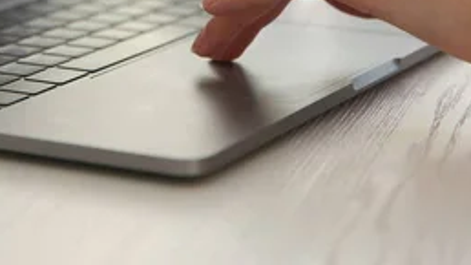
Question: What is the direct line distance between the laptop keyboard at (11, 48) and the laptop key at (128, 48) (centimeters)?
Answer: About 5.0 cm.

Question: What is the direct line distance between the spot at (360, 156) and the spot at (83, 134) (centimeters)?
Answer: About 10.5 cm.

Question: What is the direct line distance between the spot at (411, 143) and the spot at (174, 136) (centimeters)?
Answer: About 9.7 cm.

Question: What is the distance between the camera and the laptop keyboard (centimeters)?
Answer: 91.0 cm or so.

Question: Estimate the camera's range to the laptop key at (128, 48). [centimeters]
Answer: 91.3 cm from the camera.

